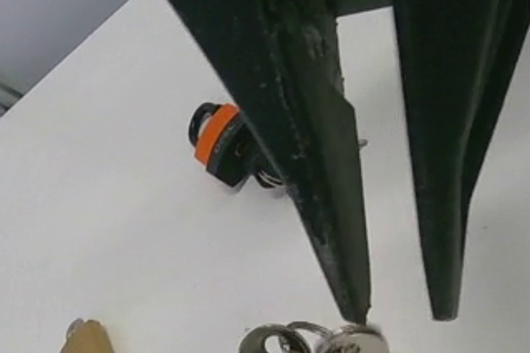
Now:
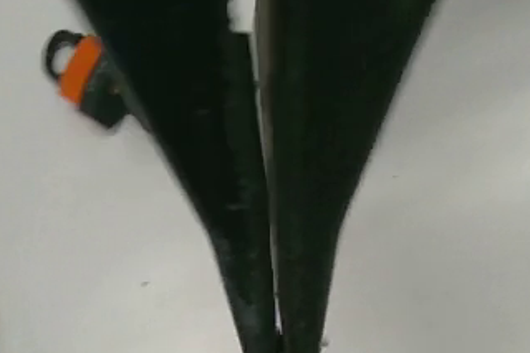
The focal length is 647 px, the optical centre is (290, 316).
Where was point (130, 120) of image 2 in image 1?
[250, 179]
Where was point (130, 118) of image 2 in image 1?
[250, 178]
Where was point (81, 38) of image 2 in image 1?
[219, 107]
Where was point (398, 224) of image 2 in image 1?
[488, 276]
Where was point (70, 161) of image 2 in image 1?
[200, 217]
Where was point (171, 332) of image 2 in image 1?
out of view
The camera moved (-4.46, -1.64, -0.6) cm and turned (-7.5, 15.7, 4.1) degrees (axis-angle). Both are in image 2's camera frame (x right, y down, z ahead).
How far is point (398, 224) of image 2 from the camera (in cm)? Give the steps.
Match in image 1: (488, 276)
Lens distortion: small
Without the rotation = (488, 276) rotated by (7.5, -15.7, -4.1) degrees = (300, 185)
Shift in x = 300 - 398 = -98 px
Pixels from centre = 300 - 290 = 10 px
Depth = (focal length × move right - pixels from centre × move ahead) / shift = (647 × (-4.46) - 10 × (-0.6)) / (-98) = (-2885.62 - (-6)) / (-98) = -2879.62 / (-98) = 29.4 cm
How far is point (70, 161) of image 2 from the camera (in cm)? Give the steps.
Match in image 1: (200, 217)
Lens distortion: small
Without the rotation = (200, 217) rotated by (7.5, -15.7, -4.1) degrees = (-10, 130)
Shift in x = -10 - 70 = -80 px
Pixels from centre = -10 - 290 = -300 px
Depth = (focal length × move right - pixels from centre × move ahead) / shift = (647 × (-4.46) - (-300) × (-0.6)) / (-80) = (-2885.62 - 180) / (-80) = -3065.62 / (-80) = 38.3 cm
